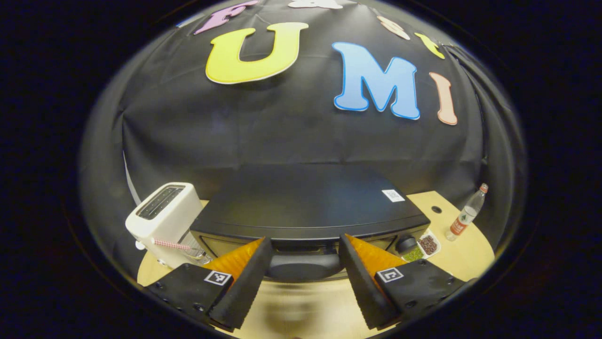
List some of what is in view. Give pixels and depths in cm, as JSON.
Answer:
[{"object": "oven handle", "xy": [303, 269], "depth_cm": 12.2}]

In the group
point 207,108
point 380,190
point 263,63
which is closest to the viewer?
point 380,190

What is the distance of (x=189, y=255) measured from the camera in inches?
7.41

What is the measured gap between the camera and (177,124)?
35.2cm

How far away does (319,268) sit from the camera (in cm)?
12.1

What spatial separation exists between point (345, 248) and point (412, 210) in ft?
0.47

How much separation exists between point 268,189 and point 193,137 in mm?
362

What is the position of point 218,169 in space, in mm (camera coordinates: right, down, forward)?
(-271, -13, 440)

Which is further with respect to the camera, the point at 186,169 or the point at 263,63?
the point at 186,169

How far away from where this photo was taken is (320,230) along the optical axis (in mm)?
158

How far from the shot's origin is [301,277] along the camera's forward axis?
125 millimetres

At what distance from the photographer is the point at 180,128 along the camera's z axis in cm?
36.1

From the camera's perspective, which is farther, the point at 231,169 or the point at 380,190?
the point at 231,169

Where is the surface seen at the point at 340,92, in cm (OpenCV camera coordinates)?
(11.4, -26.6, 37.0)

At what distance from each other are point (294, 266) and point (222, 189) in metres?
0.20

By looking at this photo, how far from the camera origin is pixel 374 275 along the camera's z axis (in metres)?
0.07

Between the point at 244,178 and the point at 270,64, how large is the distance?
14.33 inches

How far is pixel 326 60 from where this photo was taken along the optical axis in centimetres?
32.3
